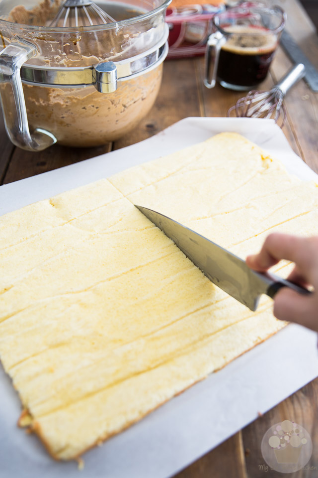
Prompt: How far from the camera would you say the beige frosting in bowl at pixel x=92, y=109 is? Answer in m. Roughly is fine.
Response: The beige frosting in bowl at pixel x=92, y=109 lies at roughly 0.67 m from the camera.

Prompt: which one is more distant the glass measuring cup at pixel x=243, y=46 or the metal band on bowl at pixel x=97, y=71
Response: Of the glass measuring cup at pixel x=243, y=46 and the metal band on bowl at pixel x=97, y=71, the more distant from the viewpoint is the glass measuring cup.

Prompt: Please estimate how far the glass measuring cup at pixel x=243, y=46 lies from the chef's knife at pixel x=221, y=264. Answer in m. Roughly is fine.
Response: Measured in 3D, the distance from the glass measuring cup at pixel x=243, y=46 to the chef's knife at pixel x=221, y=264 is 0.45 m.

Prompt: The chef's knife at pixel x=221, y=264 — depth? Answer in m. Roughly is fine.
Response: By my estimate, the chef's knife at pixel x=221, y=264 is 0.57 m from the camera.

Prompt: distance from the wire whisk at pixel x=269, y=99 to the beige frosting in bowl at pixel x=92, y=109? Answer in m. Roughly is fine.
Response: The 3D distance between the wire whisk at pixel x=269, y=99 and the beige frosting in bowl at pixel x=92, y=109 comes to 0.33 m.

